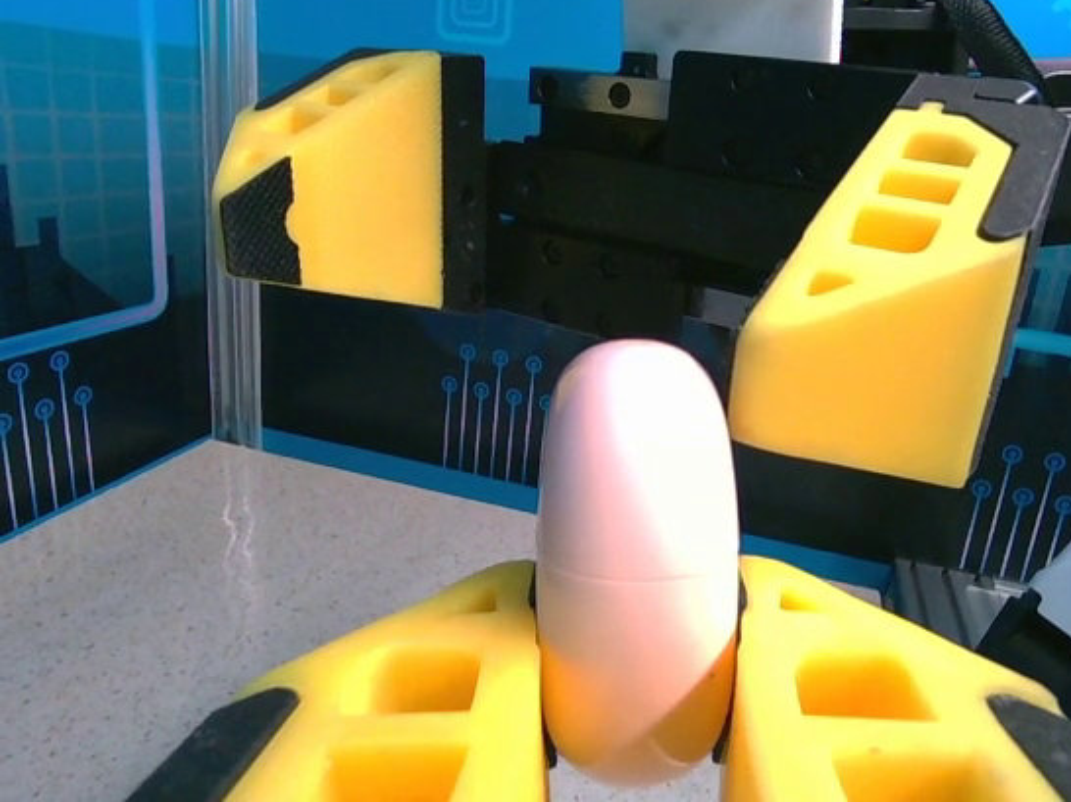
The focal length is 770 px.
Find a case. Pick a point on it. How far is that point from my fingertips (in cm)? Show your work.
Where the fingertips would meet: at (637, 610), depth ≈ 9.3 cm
Case: at (632, 589), depth ≈ 6.7 cm
Forward = object depth - fingertip depth = 6.7 - 9.3 = -2.6 cm
Right of the fingertips ≈ -0.1 cm
Down from the fingertips ≈ -1.1 cm
Distance = sqrt(forward^2 + right^2 + down^2) = sqrt((-2.6)^2 + (-0.1)^2 + (-1.1)^2) = 2.8 cm
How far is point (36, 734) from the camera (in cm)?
44.2
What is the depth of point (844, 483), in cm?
73.3
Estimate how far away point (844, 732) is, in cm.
6.1
